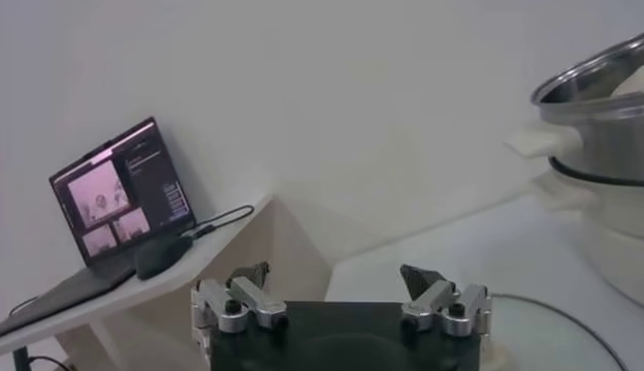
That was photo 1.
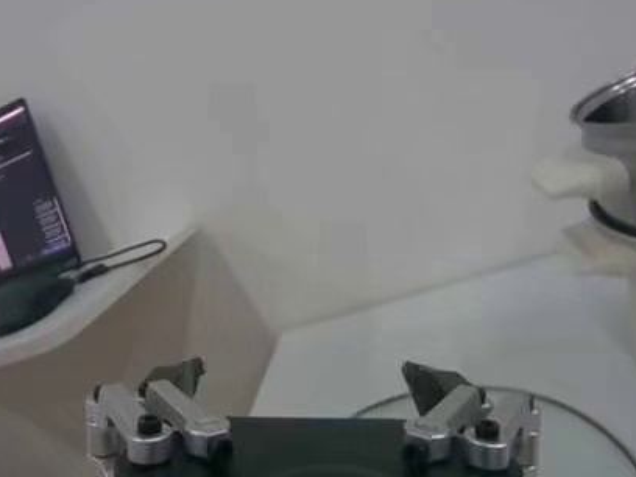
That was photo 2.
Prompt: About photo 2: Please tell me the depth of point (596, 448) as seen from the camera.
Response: 380 millimeters

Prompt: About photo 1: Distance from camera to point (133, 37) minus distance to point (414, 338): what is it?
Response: 553 millimeters

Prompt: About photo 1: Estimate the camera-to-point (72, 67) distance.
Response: 736 millimeters

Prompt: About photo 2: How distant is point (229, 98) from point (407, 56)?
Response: 233 millimeters

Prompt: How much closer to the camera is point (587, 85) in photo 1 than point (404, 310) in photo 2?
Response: 296 millimeters

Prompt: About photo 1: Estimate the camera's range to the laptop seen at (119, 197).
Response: 771 millimeters

